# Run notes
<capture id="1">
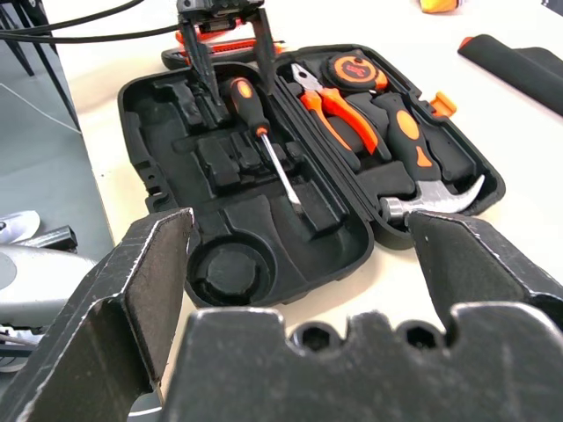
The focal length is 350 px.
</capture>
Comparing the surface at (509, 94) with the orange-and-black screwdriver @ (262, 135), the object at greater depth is the surface at (509, 94).
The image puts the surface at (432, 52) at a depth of 47 cm.
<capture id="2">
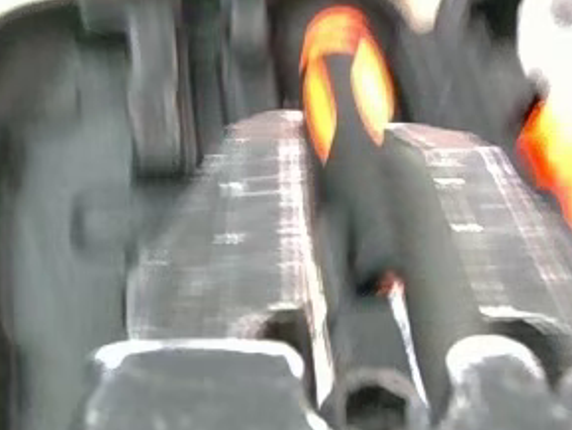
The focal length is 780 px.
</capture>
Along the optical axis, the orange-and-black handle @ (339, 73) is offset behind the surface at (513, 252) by 14 cm.
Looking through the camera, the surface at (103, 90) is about 23 cm away.
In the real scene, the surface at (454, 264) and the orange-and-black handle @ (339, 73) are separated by 15 cm, point to point.
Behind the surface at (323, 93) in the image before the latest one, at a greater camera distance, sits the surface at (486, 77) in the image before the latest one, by 10 cm.
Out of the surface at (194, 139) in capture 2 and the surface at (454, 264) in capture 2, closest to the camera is the surface at (454, 264) in capture 2.
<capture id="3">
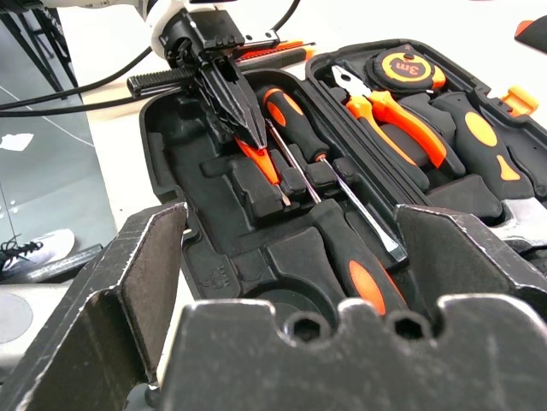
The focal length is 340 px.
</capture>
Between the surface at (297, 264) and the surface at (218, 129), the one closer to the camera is the surface at (297, 264).
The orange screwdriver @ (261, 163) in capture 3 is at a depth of 24 cm.
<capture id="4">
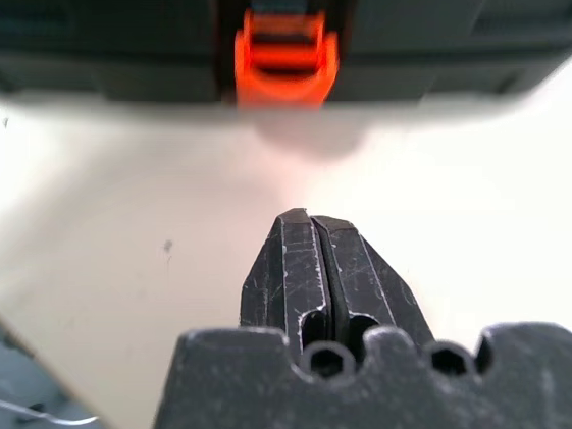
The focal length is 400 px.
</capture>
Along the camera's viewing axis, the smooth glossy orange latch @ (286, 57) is 12 cm out.
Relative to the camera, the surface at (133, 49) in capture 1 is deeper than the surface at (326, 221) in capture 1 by 12 cm.
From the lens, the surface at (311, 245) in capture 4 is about 7 cm away.
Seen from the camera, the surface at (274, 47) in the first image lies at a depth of 31 cm.
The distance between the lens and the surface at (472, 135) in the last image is 16 cm.
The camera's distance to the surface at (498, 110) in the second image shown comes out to 21 cm.
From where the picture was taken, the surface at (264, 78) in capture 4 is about 12 cm away.
